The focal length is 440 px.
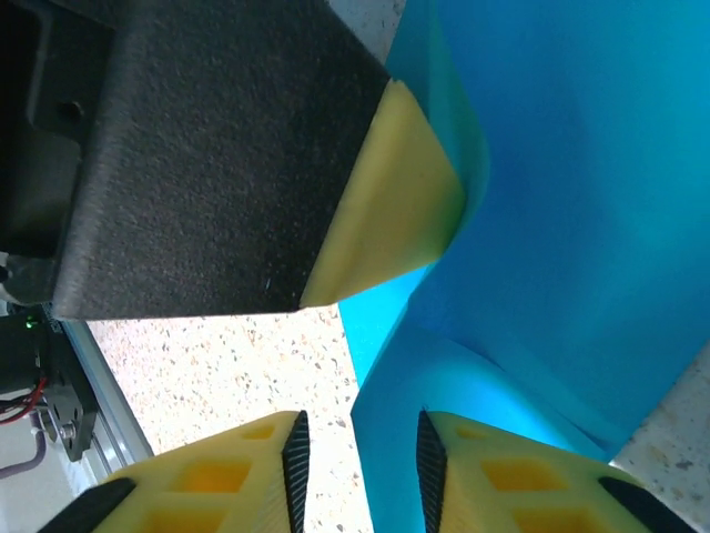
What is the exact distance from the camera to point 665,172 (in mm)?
83

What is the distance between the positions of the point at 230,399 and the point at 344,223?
155mm

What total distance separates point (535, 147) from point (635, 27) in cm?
2.8

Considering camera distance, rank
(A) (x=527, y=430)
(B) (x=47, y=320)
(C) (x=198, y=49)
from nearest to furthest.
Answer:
(C) (x=198, y=49) < (A) (x=527, y=430) < (B) (x=47, y=320)

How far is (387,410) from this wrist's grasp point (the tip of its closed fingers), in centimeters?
4.3

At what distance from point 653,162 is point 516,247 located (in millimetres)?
32

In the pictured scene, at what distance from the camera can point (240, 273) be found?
0.202ft

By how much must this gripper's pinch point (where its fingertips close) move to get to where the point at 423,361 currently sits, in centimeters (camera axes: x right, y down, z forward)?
(1.8, -0.9, 3.1)

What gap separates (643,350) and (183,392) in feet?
0.67

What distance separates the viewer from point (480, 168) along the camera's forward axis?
0.11 metres

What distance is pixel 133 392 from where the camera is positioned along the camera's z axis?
0.27m

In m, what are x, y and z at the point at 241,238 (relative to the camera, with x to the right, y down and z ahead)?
(-0.016, -0.005, 0.060)

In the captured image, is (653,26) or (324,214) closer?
(324,214)

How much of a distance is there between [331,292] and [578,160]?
2.52 inches

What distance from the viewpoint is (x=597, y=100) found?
89 mm

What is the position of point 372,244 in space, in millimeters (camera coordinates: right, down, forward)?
(2, -4, 69)

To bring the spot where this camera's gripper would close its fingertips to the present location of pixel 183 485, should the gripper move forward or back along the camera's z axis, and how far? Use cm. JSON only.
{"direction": "back", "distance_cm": 2.8}

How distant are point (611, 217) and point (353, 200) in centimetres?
6.0

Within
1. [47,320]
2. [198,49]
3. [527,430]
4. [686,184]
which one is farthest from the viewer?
[47,320]

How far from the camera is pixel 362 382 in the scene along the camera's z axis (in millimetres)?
140

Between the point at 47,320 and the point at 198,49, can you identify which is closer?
the point at 198,49

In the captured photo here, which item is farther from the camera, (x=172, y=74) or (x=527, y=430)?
(x=527, y=430)

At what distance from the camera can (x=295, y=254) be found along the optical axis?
6.3cm

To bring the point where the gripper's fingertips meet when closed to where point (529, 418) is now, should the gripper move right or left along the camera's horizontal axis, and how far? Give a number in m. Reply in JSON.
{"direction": "right", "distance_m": 0.041}

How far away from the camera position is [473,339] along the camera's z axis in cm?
11.3

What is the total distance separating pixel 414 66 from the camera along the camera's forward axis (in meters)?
0.12

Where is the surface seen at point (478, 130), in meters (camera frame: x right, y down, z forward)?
(0.030, -0.034, 0.106)
